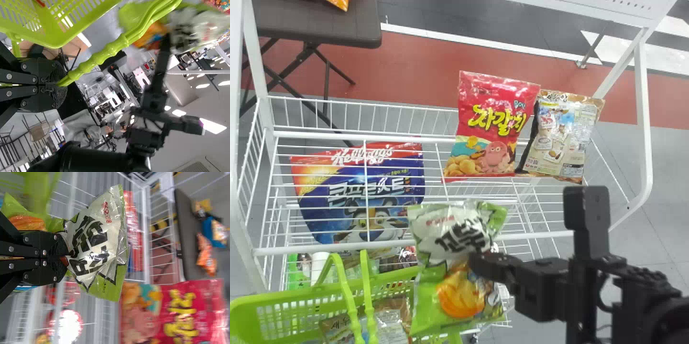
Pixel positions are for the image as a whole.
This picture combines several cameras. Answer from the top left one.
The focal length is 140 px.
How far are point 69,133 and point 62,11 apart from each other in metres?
1.533

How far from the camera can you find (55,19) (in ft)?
1.121

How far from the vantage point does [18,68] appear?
0.145 meters

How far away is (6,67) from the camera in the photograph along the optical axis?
0.454 feet

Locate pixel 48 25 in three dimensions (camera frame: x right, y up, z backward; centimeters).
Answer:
(-15.6, 13.9, -33.0)

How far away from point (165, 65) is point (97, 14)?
0.197 m

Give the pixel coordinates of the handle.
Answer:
(108, 49)

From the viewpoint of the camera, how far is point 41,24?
0.321 metres

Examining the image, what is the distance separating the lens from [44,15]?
0.329 metres

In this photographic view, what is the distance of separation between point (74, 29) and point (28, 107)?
23.6 centimetres

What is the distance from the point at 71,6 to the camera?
0.338 m

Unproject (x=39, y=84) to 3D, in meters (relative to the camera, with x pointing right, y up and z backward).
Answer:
(-0.092, -0.001, -0.172)

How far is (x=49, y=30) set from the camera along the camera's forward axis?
0.330m

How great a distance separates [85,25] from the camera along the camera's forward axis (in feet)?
1.097
